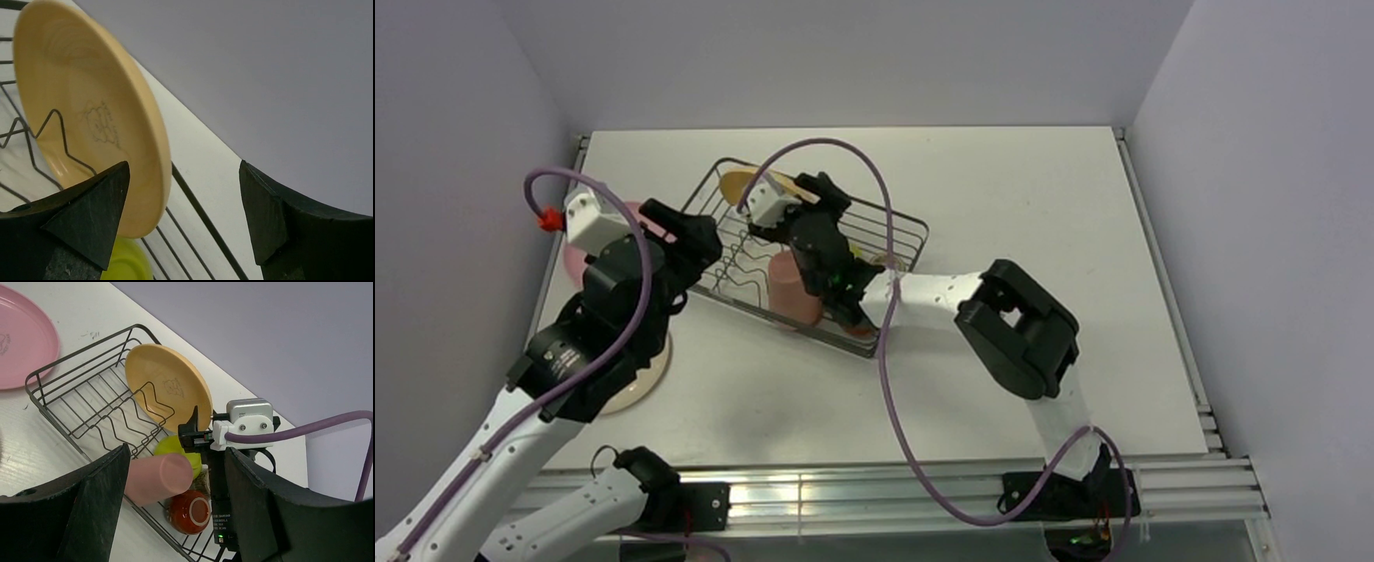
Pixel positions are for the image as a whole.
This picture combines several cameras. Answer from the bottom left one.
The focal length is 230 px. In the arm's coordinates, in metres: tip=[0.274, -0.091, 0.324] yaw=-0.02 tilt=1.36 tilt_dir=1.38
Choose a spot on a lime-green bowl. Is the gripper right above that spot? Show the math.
Lime-green bowl: pixel (173, 448)
Going straight down, the gripper lands at: (66, 493)
Offset right in the image ~ 0.159 m
Offset up in the image ~ 0.092 m
Image right, in the arm's axes = (cos(yaw), sin(yaw)) = (cos(-0.02), sin(-0.02)) = (1.000, -0.020)
Image up, in the arm's axes = (-sin(yaw), cos(yaw)) = (0.020, 1.000)
Move = offset right * image right + offset up * image up = 0.159 * (1.000, -0.020) + 0.092 * (0.020, 1.000) = (0.161, 0.089) m
Target = tip + move = (0.274, -0.091) + (0.161, 0.089) = (0.435, -0.002) m
Distance to move = sqrt(0.161**2 + 0.089**2) = 0.184 m
Lined up (within 0.02 m)? 0.184 >= 0.02, so no
